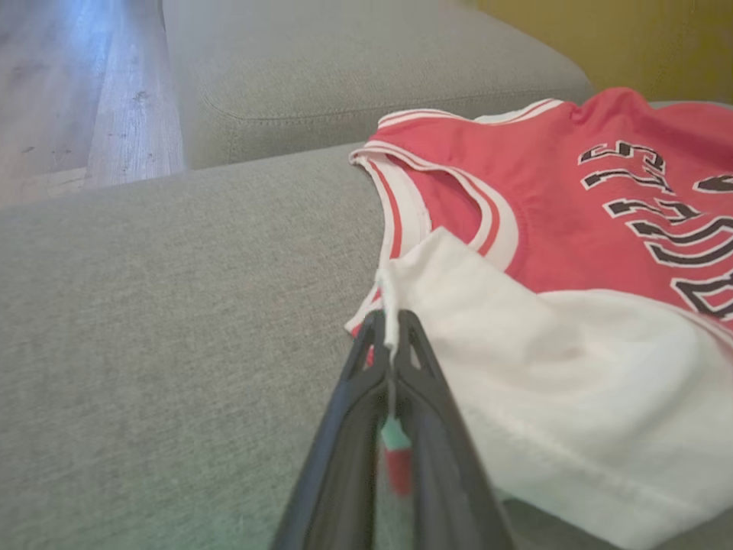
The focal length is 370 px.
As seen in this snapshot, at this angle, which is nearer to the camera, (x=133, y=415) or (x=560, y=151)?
(x=133, y=415)

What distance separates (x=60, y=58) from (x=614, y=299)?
1.972 meters

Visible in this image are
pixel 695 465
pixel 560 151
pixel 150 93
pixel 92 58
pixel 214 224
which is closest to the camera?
pixel 695 465

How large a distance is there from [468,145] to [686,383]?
0.638 feet

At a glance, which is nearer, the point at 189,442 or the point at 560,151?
the point at 189,442

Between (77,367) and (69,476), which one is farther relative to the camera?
(77,367)

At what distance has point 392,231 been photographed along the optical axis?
0.588ft

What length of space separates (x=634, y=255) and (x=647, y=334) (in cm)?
6.9

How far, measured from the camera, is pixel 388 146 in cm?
24.2

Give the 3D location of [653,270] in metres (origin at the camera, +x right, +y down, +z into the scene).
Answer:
(0.124, -0.002, 0.152)

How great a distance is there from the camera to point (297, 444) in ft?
0.361

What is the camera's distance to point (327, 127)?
0.409 meters

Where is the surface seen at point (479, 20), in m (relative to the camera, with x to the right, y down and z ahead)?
(0.190, -0.429, 0.625)

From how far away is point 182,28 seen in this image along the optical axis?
22.68 inches

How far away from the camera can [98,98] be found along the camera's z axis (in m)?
1.191

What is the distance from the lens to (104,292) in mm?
154

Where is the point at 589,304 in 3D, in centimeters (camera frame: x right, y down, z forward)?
(7.2, 0.9, 11.6)

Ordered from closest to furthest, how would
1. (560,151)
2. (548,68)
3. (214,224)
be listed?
(214,224) → (560,151) → (548,68)

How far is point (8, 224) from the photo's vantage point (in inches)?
7.62

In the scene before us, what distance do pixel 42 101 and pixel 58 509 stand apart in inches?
59.80

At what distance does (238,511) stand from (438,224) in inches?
5.52

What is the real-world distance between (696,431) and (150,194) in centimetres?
25.6

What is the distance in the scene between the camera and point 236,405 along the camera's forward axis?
119 millimetres
